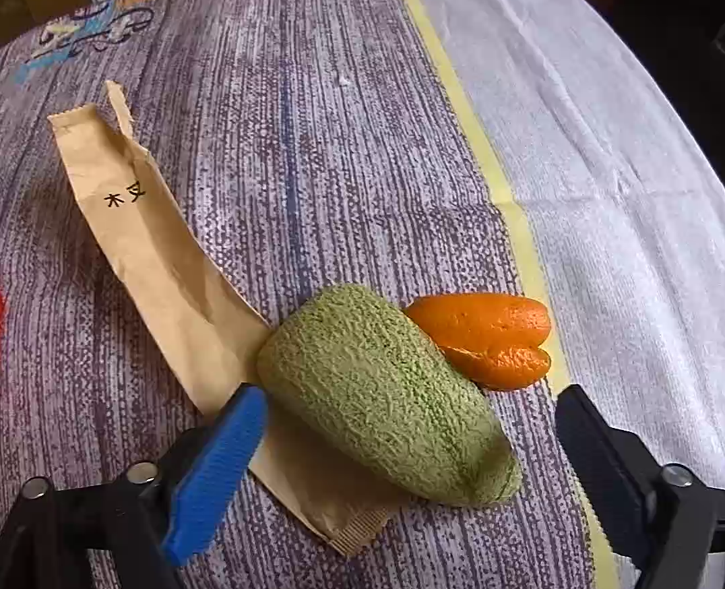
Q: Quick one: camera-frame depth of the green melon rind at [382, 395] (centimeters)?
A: 11.1 centimeters
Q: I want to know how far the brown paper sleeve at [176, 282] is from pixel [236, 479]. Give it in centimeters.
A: 7.5 centimeters
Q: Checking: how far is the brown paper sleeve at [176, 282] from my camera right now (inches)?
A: 5.4 inches
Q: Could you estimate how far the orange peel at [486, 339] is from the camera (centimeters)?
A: 12.2 centimeters
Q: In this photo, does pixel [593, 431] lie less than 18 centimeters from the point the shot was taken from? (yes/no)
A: yes
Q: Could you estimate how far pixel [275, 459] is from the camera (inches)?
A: 4.9 inches
